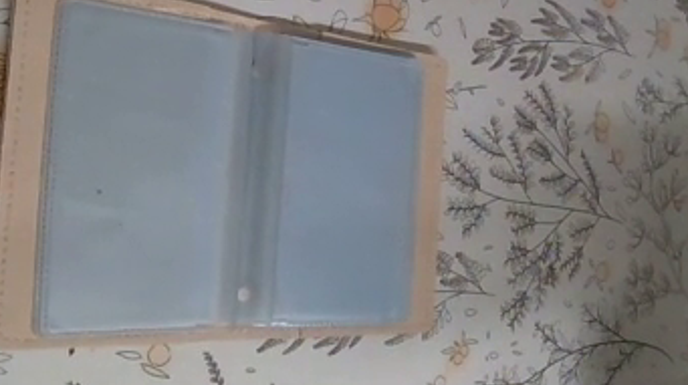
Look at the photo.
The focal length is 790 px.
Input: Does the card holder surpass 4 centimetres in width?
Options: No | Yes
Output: Yes
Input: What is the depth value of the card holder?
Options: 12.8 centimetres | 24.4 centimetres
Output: 24.4 centimetres
